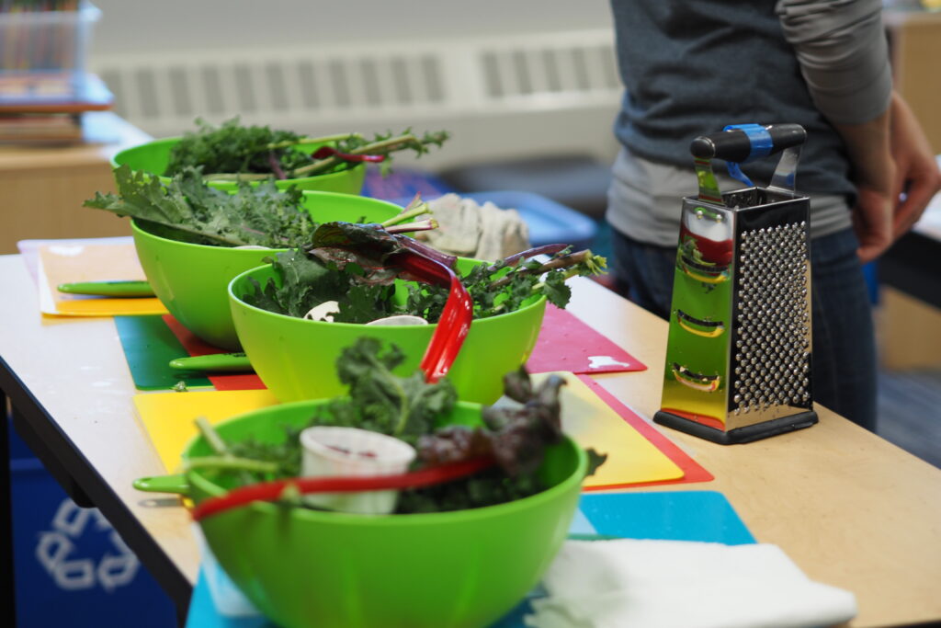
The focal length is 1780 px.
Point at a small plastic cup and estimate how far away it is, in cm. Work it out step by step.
Location: (353, 462)
Edges: (302, 454), (403, 472)
Span in the image = √((403 − 302)² + (472 − 454)²) = 103 px
Real span ≈ 6.3 cm
Distance = focal length × real span / span in the image = 1780 × 6.3 / 103 = 108.9 cm
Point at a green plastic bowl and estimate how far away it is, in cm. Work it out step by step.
Location: (322, 344)
Edges: (240, 338), (531, 352)
Span in the image = √((531 − 240)² + (352 − 338)²) = 291 px
Real span ≈ 22.0 cm
Distance = focal length × real span / span in the image = 1780 × 22.0 / 291 = 134.6 cm
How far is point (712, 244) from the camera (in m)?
1.374
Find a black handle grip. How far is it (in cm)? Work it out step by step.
Location: (743, 144)
Edges: (690, 151), (807, 133)
Span in the image = √((807 − 690)² + (151 − 133)²) = 118 px
Real span ≈ 9.1 cm
Distance = focal length × real span / span in the image = 1780 × 9.1 / 118 = 137.3 cm
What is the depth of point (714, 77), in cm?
184.3
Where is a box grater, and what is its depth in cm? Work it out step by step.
Location: (742, 297)
Edges: (733, 440), (753, 124)
Span in the image = √((753 − 733)² + (440 − 124)²) = 317 px
Real span ≈ 24.8 cm
Distance = focal length × real span / span in the image = 1780 × 24.8 / 317 = 139.3 cm
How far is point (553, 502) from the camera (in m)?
1.092
